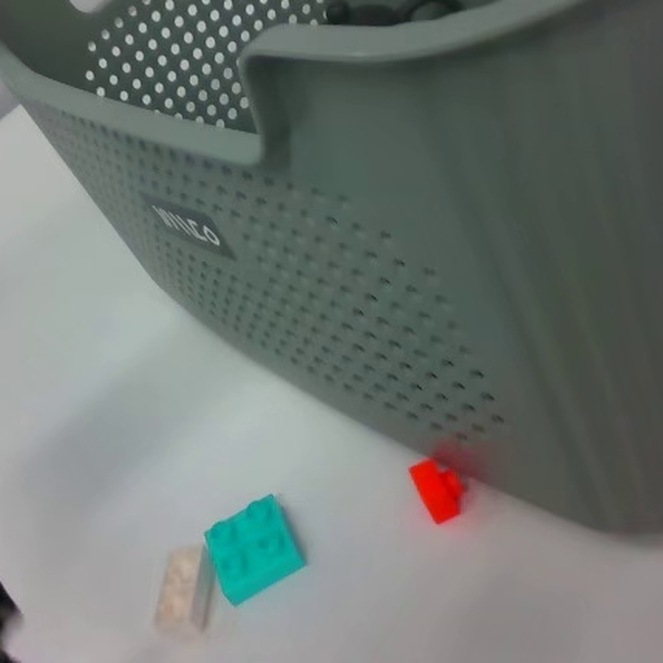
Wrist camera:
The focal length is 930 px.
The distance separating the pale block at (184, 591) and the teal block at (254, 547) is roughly 3.2 centimeters.
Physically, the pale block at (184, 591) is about 3.4 centimeters in length.
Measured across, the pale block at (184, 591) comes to 2.1 centimeters.
